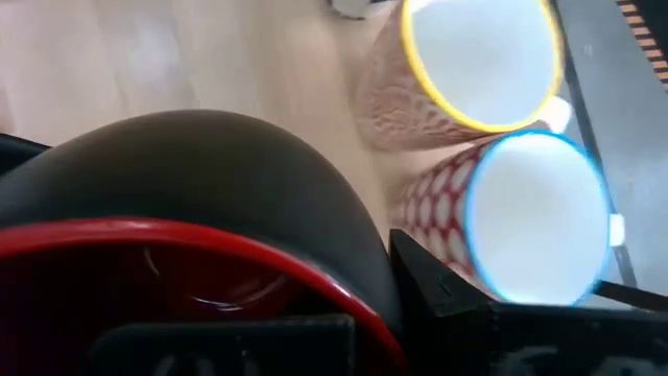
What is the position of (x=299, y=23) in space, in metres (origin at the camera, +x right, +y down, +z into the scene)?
(-0.030, -0.119, 0.243)

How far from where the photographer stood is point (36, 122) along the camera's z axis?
0.758ft

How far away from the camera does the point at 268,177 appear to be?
6.9 cm

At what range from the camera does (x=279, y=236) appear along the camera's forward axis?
5.7cm

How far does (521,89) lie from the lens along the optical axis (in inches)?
6.24

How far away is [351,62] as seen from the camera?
0.821 feet

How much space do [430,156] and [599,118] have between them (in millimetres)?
283

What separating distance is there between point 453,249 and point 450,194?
2.5 centimetres

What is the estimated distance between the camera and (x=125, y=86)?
249 mm

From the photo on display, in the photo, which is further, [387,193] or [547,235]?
[387,193]

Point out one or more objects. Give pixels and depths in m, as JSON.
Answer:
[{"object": "dark red mug", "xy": [188, 209], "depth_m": 0.055}]

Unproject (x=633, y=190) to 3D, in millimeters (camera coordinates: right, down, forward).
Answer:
(349, 1, 403)

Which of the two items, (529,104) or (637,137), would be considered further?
(637,137)

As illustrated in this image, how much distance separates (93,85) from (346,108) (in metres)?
0.183

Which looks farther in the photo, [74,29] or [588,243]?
[74,29]

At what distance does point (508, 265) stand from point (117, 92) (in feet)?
0.910

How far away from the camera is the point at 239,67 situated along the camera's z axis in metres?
0.229

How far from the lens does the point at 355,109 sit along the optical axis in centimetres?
24.0
